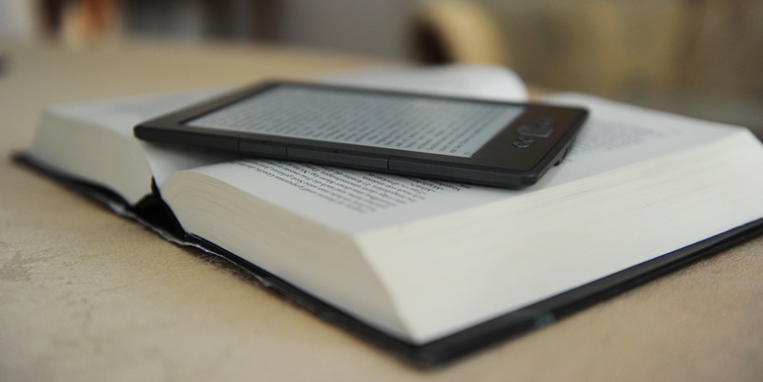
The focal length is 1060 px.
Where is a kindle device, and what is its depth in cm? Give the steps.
Pixel: (379, 132)
Edge pixels: (138, 124), (569, 143)
Size in the image = sqrt((569 - 138)^2 + (143 - 124)^2) = 431 px
Real size ≈ 15.5 cm
Depth = focal length * real size / size in the image = 1060 * 15.5 / 431 = 38.1 cm
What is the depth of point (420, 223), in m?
0.306
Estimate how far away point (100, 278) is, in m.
0.344
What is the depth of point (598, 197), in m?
0.343
